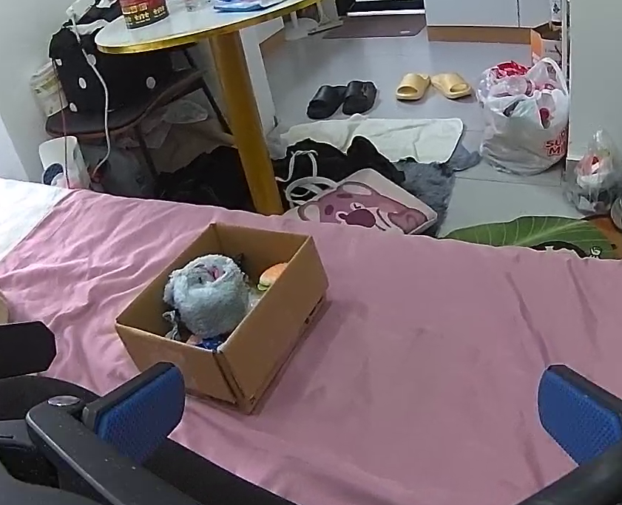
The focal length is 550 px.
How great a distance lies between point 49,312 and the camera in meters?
0.75

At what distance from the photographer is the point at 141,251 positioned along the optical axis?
0.83 m

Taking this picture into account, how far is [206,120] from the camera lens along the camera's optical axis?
1860mm

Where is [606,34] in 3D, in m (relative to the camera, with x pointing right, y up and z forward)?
(0.749, 0.561, 1.188)

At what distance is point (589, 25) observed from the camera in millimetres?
1198

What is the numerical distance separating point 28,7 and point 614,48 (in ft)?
5.69

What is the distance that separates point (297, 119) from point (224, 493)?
6.372 feet

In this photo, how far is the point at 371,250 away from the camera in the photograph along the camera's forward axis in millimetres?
709

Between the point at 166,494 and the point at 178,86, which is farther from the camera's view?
the point at 178,86

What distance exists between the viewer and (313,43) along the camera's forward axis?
2.95m

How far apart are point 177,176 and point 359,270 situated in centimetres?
111.6

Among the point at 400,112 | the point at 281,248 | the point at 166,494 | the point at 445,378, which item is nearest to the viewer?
the point at 166,494

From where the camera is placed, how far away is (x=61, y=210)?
98.7cm

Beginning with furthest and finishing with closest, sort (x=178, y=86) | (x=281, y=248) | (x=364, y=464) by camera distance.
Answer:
(x=178, y=86) → (x=281, y=248) → (x=364, y=464)

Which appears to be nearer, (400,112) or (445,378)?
(445,378)

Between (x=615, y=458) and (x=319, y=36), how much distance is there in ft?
10.56

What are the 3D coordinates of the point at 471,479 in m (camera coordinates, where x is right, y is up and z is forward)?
(0.135, -0.197, 0.432)

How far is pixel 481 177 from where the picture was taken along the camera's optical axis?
1.59 meters

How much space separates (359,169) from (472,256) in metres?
0.97

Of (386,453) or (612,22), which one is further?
(612,22)

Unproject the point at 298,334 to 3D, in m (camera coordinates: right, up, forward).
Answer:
(-0.014, -0.090, 0.603)

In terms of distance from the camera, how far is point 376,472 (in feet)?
1.50

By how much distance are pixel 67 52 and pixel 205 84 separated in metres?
0.51
